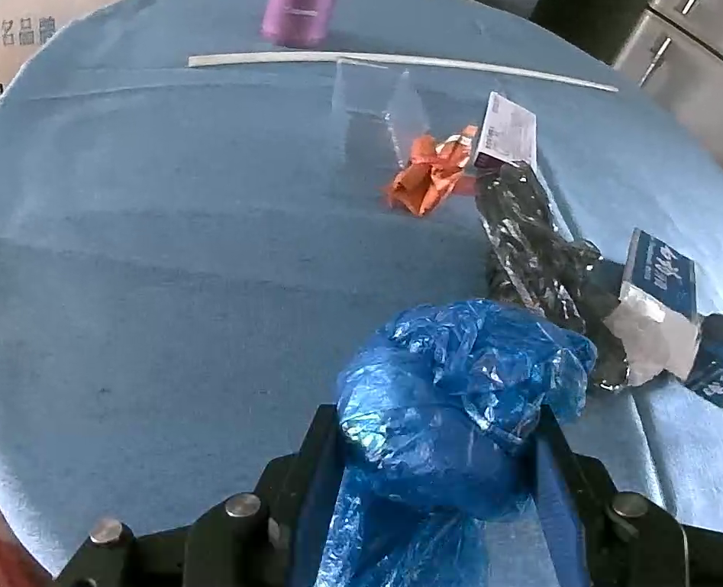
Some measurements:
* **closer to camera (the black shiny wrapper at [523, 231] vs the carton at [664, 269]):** the black shiny wrapper
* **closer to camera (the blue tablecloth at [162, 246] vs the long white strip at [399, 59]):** the blue tablecloth
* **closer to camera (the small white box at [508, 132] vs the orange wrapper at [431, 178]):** the orange wrapper
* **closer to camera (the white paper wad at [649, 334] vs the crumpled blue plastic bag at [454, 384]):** the crumpled blue plastic bag
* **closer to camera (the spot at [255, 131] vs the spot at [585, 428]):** the spot at [585, 428]
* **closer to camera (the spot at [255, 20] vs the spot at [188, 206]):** the spot at [188, 206]
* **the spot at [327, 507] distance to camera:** 9.5 cm
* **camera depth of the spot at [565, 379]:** 11.3 cm
